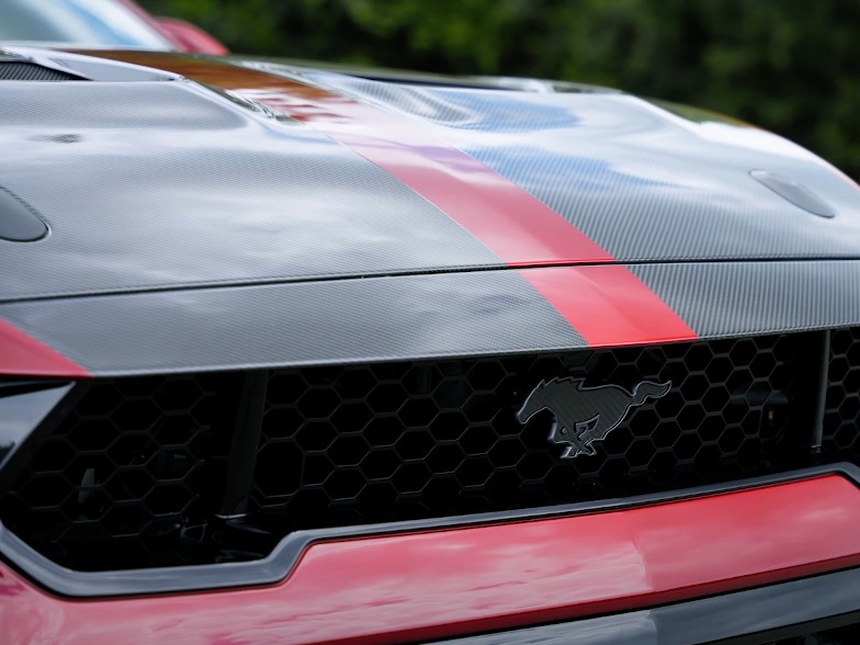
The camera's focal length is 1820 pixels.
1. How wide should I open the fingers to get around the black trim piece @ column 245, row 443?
Roughly 0.1 feet.
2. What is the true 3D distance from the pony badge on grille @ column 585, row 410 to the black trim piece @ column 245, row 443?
Roughly 1.4 feet.
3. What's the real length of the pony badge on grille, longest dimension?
Roughly 0.6 feet.
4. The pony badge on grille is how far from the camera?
Roughly 7.0 feet.
